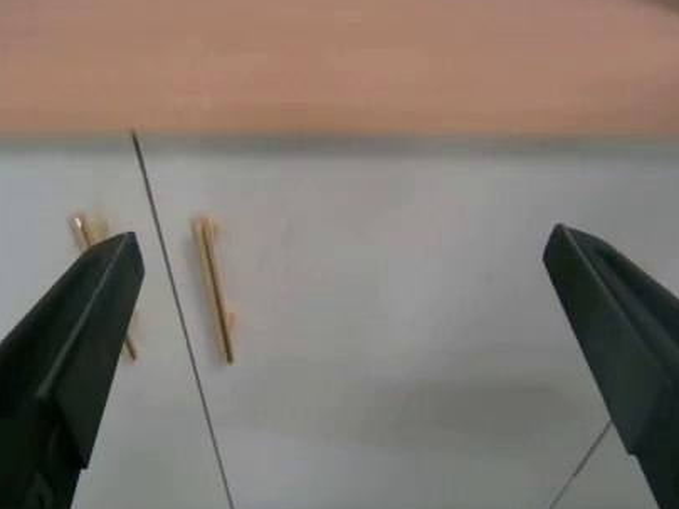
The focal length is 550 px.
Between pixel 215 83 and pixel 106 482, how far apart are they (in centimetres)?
58.0

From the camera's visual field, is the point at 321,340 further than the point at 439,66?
Yes

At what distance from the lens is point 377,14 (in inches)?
12.90

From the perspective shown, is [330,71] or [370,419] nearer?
[330,71]

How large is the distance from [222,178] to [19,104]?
112mm

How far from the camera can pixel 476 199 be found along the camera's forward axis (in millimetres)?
333

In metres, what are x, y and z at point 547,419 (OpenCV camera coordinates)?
(0.202, 0.162, 0.543)

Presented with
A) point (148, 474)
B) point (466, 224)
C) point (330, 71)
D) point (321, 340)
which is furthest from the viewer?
point (148, 474)

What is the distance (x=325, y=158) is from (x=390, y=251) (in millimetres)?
87

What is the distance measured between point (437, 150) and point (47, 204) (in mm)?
234

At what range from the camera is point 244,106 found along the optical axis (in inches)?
10.99

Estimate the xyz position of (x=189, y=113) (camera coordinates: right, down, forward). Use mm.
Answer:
(-78, -73, 282)

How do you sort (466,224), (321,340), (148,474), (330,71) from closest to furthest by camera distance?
(330,71) < (466,224) < (321,340) < (148,474)

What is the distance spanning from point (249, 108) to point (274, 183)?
0.054 meters

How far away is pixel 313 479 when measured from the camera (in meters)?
0.655

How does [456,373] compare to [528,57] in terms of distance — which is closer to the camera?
[528,57]

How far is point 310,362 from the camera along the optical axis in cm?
46.1

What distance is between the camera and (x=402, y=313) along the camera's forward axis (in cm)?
41.5

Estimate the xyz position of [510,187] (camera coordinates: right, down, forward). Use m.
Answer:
(0.098, -0.039, 0.325)

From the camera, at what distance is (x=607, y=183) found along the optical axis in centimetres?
32.6

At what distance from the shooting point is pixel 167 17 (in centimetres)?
32.1

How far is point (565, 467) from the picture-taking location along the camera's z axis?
63.9cm

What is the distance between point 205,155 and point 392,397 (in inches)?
11.87
